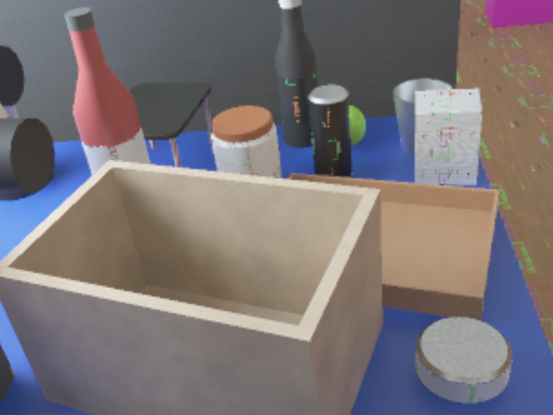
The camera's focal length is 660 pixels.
deeper object, the spot at (295, 115) vs the spot at (235, 131): spot at (295, 115)
depth of the can located at (330, 131) (centimeters): 89.0
depth at the spot at (253, 308) (centimeters): 74.4
